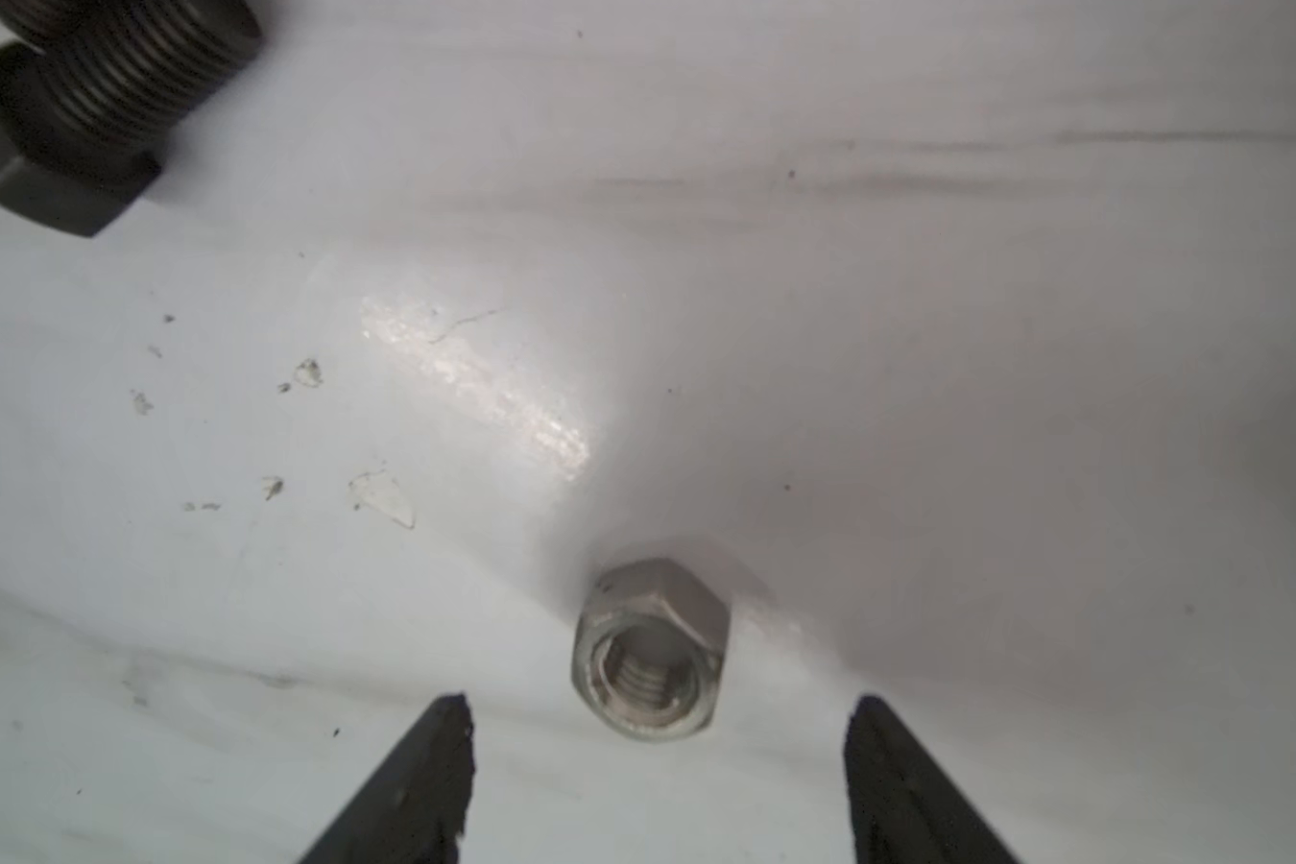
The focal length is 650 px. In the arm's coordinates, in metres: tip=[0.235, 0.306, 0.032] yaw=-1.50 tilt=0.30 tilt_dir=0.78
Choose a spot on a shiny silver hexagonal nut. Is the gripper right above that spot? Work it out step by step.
Shiny silver hexagonal nut: at (653, 618)
Where the gripper would land: (671, 712)
Offset right in the picture ≈ -0.003 m
Offset up in the picture ≈ 0.015 m
Picture right, in the arm's axes = (cos(yaw), sin(yaw)) = (cos(-1.50), sin(-1.50)) = (0.071, -0.997)
Picture up, in the arm's axes = (-sin(yaw), cos(yaw)) = (0.997, 0.071)
Move = offset right × picture right + offset up × picture up = -0.003 × (0.071, -0.997) + 0.015 × (0.997, 0.071) = (0.015, 0.004) m
Goal = tip + move = (0.235, 0.306) + (0.015, 0.004) = (0.250, 0.310) m
Distance to move = √(0.015² + 0.004²) = 0.016 m
Lined up (within 0.02 m)? 0.016 < 0.02, so yes
